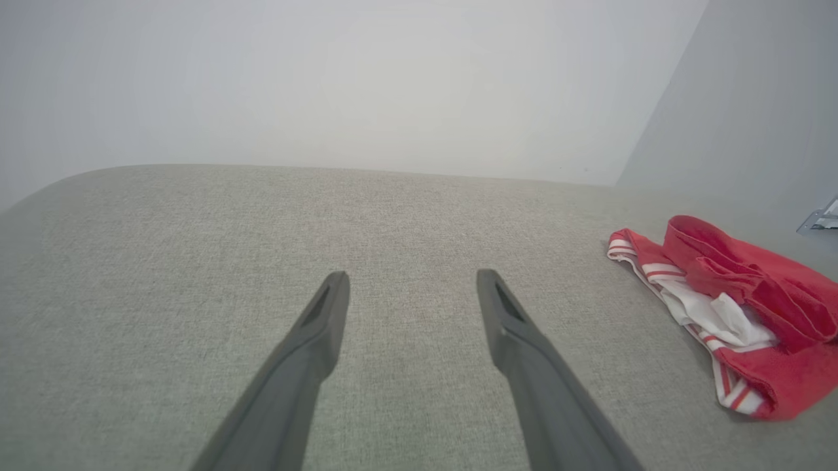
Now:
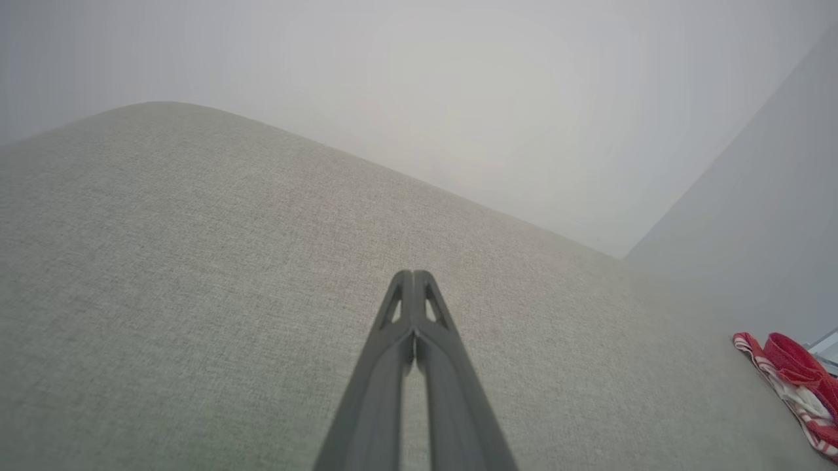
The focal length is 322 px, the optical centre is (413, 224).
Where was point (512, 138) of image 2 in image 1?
[464, 90]
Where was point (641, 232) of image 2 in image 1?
[627, 146]
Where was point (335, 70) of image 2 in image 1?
[248, 78]
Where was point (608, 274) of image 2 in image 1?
[607, 209]
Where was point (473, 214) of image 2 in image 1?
[443, 192]
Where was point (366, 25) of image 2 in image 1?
[262, 15]
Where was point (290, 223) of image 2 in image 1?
[225, 283]
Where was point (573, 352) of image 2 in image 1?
[594, 322]
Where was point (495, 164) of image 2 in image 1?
[455, 124]
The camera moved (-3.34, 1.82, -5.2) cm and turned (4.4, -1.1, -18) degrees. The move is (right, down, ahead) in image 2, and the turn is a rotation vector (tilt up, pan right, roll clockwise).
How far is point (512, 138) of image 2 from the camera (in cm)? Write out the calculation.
Same point in image 1: (464, 90)
Lens distortion: small
With the camera's turn undone = (464, 90) rotated by (-4.4, 1.1, 18) degrees = (503, 140)
Disparity in x = 503 − 512 = -9 px, too small to triangulate
Estimated depth ≈ 65.6 cm
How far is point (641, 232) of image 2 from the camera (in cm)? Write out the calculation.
Same point in image 1: (627, 146)
Lens distortion: small
With the camera's turn undone = (627, 146) rotated by (-4.4, 1.1, 18) degrees = (644, 241)
Disparity in y = 241 − 232 = 9 px, too small to triangulate
Estimated depth ≈ 76.9 cm
